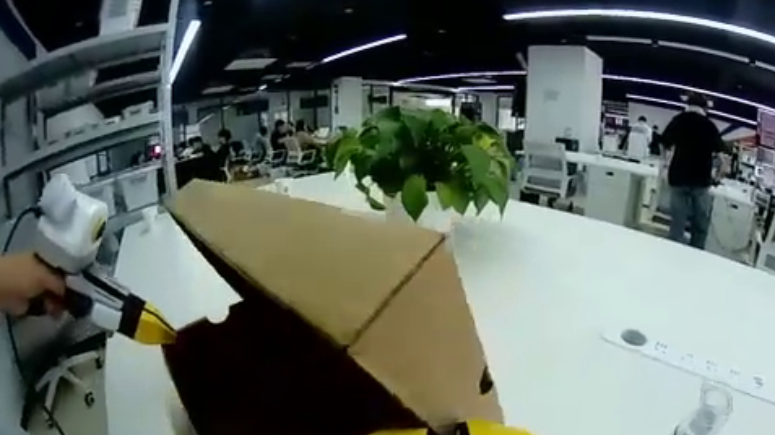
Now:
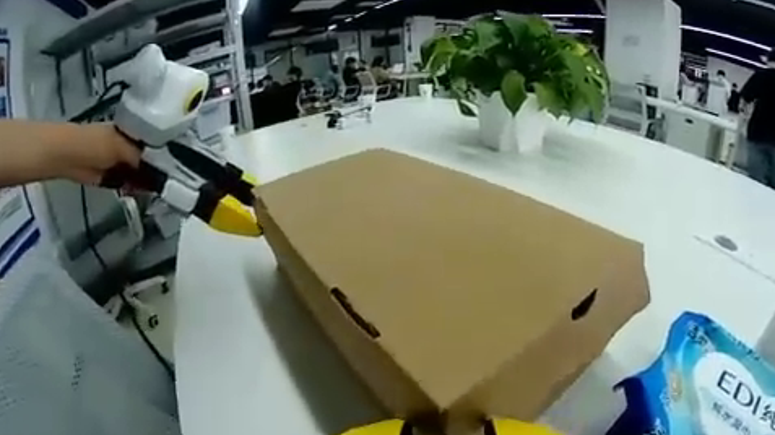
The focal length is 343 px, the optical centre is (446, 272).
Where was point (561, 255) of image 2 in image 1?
out of view
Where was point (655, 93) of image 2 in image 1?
[576, 146]
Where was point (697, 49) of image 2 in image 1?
[618, 96]
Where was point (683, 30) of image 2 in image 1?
[604, 79]
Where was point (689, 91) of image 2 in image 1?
[610, 140]
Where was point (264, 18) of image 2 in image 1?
[198, 75]
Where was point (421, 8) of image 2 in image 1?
[349, 69]
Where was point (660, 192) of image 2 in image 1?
[568, 283]
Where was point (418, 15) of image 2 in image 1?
[346, 76]
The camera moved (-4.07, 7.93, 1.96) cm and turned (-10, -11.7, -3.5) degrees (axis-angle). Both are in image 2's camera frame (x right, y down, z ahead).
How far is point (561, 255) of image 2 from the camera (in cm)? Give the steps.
Match in image 1: out of view, so can't triangulate
Depth by eye ≈ 16.6 cm
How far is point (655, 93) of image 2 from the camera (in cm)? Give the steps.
Match in image 1: (576, 146)
Lens distortion: too large to triangulate
Depth by eye ≈ 382.8 cm
